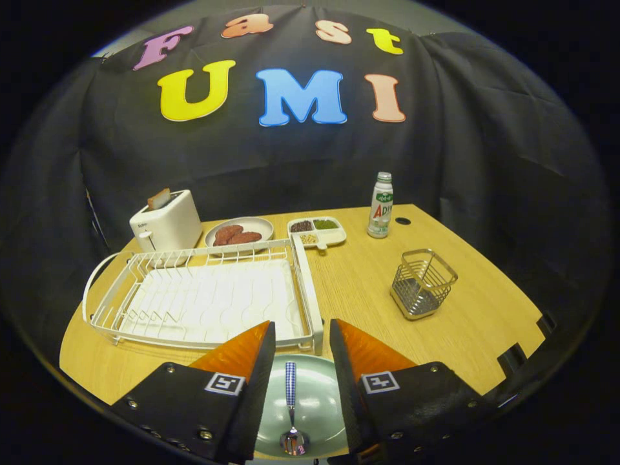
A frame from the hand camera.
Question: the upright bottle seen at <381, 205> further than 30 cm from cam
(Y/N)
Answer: Y.

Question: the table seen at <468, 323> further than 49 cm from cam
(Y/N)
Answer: N.

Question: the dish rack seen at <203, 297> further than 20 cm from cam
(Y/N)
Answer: Y.

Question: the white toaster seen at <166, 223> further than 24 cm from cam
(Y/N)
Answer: Y.

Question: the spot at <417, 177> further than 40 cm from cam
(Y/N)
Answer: Y.

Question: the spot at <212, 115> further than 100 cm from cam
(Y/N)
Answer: N.

